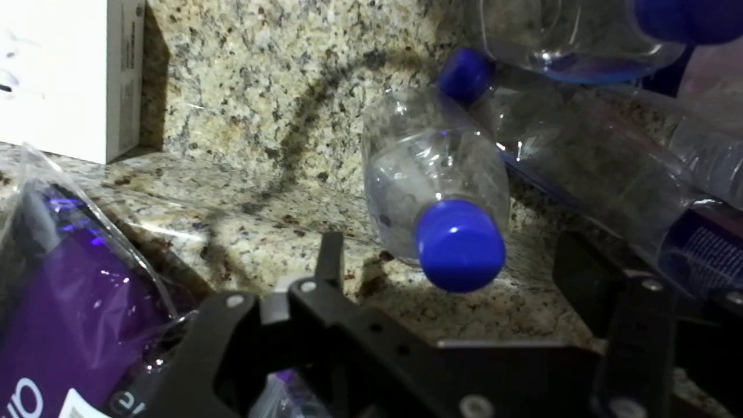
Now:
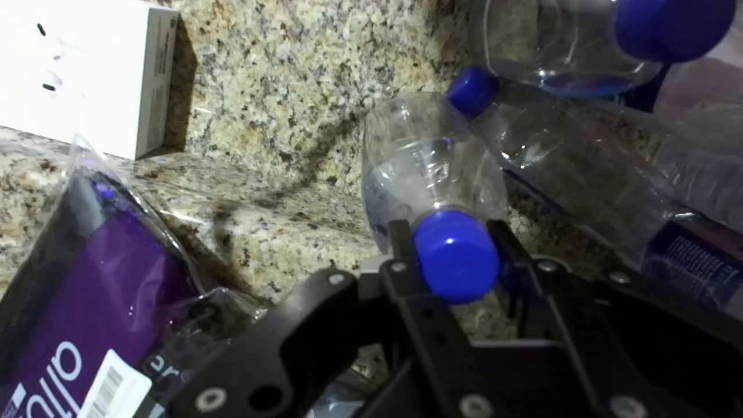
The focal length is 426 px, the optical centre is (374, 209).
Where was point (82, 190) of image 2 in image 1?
[33, 206]
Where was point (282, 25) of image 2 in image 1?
[260, 10]
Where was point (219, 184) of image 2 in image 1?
[199, 187]
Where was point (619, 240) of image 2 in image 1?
[632, 231]
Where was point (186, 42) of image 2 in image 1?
[156, 31]
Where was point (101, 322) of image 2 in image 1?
[61, 356]
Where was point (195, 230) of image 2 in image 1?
[169, 243]
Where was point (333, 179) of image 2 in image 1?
[324, 175]
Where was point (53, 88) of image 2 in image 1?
[9, 89]
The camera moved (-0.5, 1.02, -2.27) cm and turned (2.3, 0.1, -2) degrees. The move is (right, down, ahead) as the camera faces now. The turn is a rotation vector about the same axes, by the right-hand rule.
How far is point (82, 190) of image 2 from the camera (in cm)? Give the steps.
Match in image 1: (33, 206)
Lens distortion: small
Without the rotation = (33, 206) rotated by (-2.3, -0.1, 2) degrees = (32, 211)
Disparity in x = 32 − 82 = -50 px
Pixels from centre = 32 − 374 = -342 px
Depth = (focal length × move right − pixels from centre × move ahead) ÷ disparity = (426 × (-0.5) − (-342) × (-2.27)) ÷ (-50) = (-213 − 776.34) ÷ (-50) = -989.34 ÷ (-50) = 19.8 cm
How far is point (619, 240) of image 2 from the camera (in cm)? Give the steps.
Match in image 1: (632, 231)
Lens distortion: small
Without the rotation = (632, 231) rotated by (-2.3, -0.1, 2) degrees = (631, 257)
Disparity in y = 257 − 240 = 17 px
Pixels from centre = 257 − 209 = 48 px
Depth = (focal length × move down − pixels from centre × move ahead) ÷ disparity = (426 × 1.02 − 48 × (-2.27)) ÷ 17 = (434.52 − (-108.96)) ÷ 17 = 543.48 ÷ 17 = 32.0 cm
